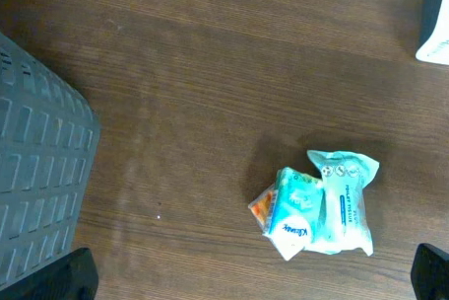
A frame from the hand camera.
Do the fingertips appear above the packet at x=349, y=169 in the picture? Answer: No.
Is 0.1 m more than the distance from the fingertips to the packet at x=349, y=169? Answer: No.
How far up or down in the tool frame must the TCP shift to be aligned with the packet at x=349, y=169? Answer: Down 0.101 m.
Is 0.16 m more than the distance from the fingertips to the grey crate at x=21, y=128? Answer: No.
